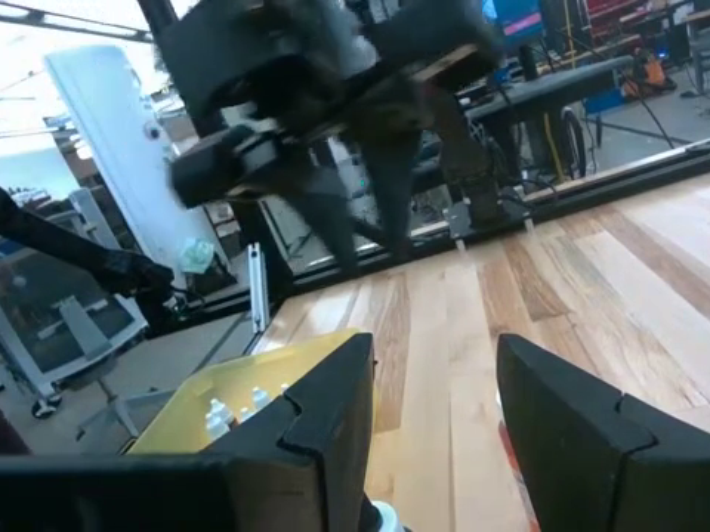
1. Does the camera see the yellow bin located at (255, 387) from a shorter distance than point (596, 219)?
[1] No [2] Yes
2
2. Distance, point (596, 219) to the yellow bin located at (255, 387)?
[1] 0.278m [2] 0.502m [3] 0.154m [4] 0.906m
2
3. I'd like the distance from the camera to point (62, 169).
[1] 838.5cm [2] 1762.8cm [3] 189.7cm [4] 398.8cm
4
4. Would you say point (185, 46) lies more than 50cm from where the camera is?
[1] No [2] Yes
1
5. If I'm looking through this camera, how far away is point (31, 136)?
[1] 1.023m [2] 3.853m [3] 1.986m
2
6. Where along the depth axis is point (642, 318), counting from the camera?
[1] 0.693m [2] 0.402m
2
